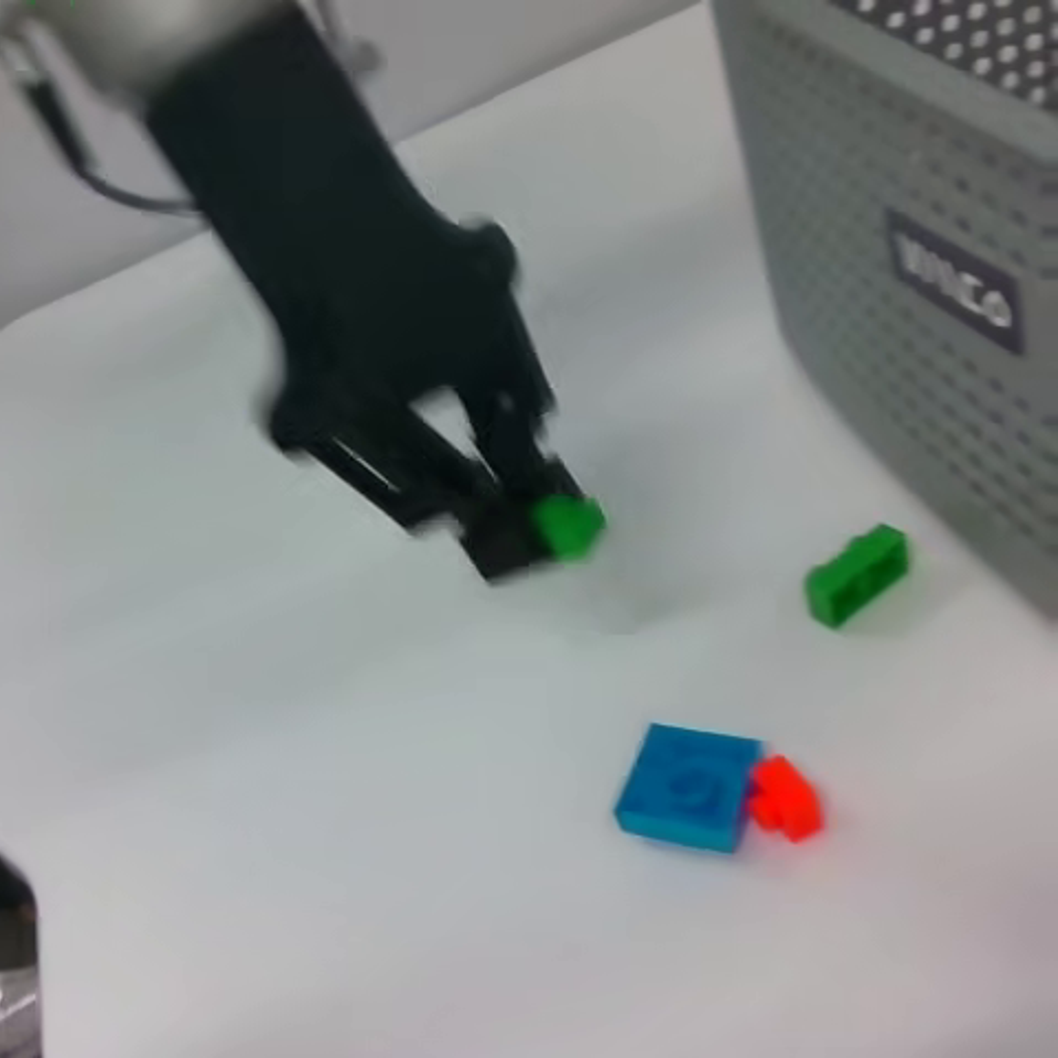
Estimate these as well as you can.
Along its longest axis, how long is the small green block at (873, 560)? [centimetres]
Answer:
3.4
For a 1.8 centimeters opening, is the blue block at (688, 783) narrow enough? Write 1 for yes and 0 for no.
Answer:
0
Can you estimate how wide the small green block at (873, 560) actually is? [centimetres]
Answer:
1.7
Tell me the distance from the viewpoint to the blue block at (688, 783). [centimetres]
Answer:
35.7
